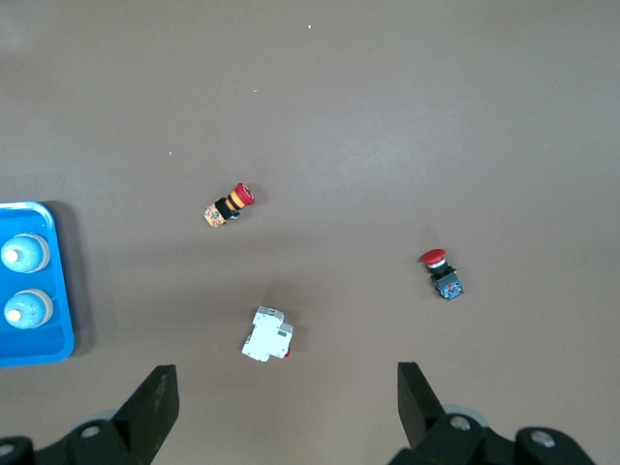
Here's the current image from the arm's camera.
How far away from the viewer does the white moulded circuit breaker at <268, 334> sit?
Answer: 59.2 cm
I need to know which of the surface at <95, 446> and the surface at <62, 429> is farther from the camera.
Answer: The surface at <62, 429>
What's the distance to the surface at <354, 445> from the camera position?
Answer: 65.2 cm
